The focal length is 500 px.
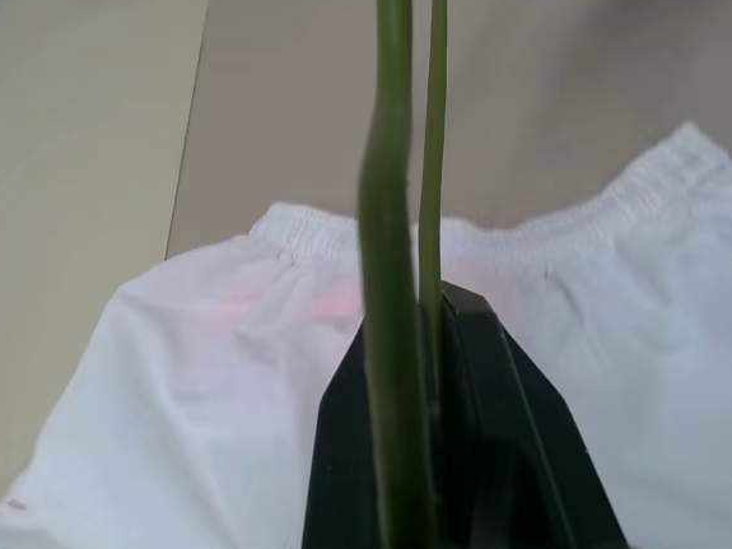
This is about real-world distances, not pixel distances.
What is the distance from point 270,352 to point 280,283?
1.50 inches

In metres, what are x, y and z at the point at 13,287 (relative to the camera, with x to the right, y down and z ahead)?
(-0.238, 0.009, 0.340)

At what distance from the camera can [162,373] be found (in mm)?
258

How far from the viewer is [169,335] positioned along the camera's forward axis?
267mm

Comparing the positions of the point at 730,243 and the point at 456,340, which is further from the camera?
the point at 730,243

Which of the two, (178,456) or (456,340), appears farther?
(178,456)

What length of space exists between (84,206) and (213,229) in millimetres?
116

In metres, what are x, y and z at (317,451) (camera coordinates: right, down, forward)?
(-0.006, 0.022, 0.064)

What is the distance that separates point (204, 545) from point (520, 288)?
17.7cm

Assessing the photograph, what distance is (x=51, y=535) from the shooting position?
9.47 inches

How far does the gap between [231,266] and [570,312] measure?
0.573 ft

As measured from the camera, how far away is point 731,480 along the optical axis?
0.183 meters

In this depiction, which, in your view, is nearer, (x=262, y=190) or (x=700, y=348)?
(x=700, y=348)

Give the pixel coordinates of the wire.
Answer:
[392, 285]

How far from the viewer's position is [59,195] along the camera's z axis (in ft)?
1.237

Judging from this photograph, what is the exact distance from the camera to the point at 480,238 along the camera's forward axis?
250 mm

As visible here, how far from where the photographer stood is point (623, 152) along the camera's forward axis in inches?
10.80

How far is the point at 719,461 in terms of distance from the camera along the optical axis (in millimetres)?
186
